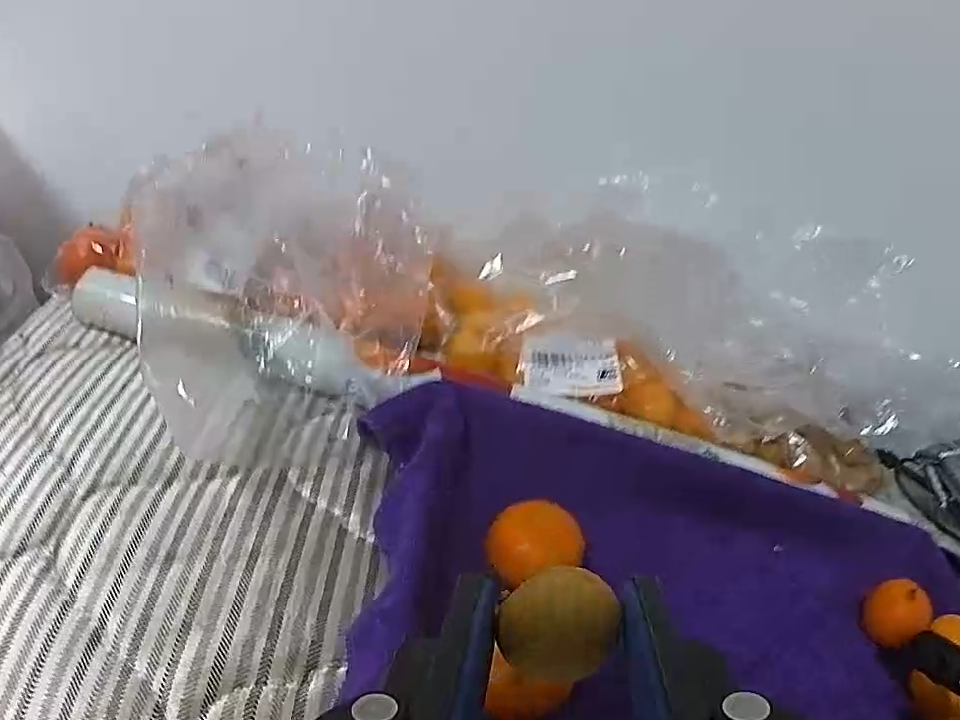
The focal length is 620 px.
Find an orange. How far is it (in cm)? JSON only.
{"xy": [530, 538], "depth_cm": 23.3}
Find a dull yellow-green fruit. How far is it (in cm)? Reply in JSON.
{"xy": [558, 623], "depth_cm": 11.8}
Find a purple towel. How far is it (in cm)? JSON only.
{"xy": [768, 570], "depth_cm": 31.6}
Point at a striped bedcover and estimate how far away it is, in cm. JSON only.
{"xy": [55, 597], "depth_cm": 15.8}
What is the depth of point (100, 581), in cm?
17.2
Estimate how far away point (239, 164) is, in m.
0.27
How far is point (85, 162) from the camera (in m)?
0.32
